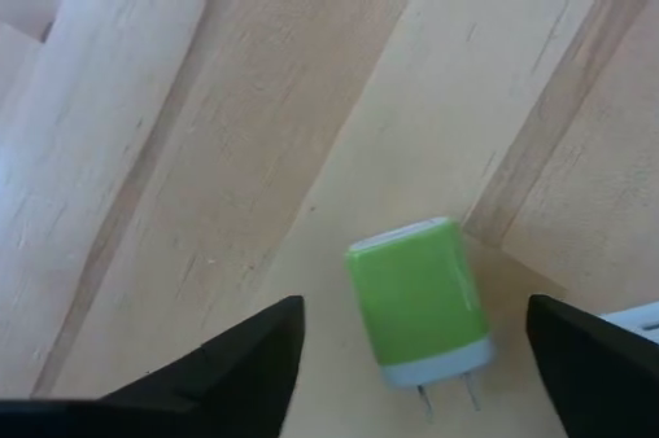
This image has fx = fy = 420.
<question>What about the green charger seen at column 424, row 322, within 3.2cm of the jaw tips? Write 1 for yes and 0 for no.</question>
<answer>1</answer>
